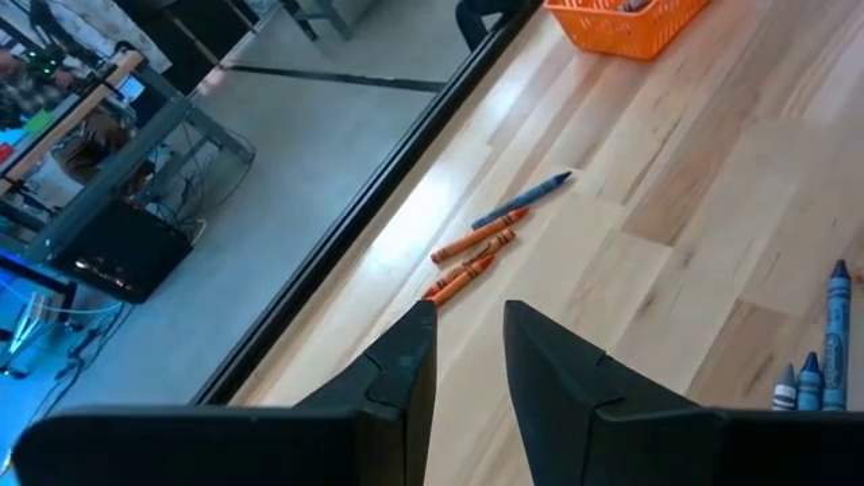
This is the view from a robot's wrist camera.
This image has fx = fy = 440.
With the gripper fixed, is moving the red-orange crayon at (502, 238) to the right what it would take to align them? Answer: No
Assuming the fingertips can cover 0.57 m in a straight line, is the blue crayon at (550, 184) close enough for them to reach? Answer: Yes
